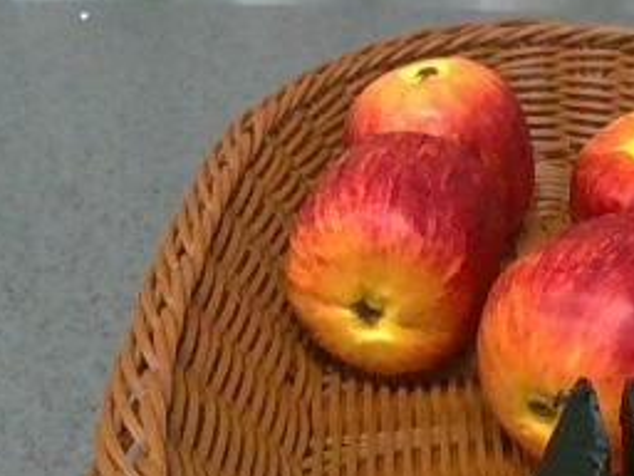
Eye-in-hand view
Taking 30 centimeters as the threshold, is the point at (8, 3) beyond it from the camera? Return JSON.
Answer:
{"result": true}
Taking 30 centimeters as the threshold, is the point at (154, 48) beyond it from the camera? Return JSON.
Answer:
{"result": true}
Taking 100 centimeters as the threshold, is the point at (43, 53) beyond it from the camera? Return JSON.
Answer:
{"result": false}
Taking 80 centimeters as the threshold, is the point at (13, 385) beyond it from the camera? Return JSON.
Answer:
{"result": false}
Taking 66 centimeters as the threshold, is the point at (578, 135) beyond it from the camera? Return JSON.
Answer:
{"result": false}
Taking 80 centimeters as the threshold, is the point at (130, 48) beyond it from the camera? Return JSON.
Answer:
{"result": false}
